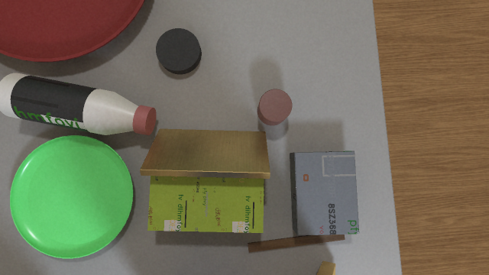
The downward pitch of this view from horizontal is 85°.
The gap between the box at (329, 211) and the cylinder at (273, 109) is 4 centimetres.
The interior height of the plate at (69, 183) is 1 centimetre.
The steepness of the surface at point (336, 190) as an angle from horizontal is 0°.
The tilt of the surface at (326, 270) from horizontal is 90°.
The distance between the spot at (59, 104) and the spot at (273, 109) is 21 centimetres.
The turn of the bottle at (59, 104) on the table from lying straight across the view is 11°.
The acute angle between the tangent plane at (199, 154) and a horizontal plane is 51°.
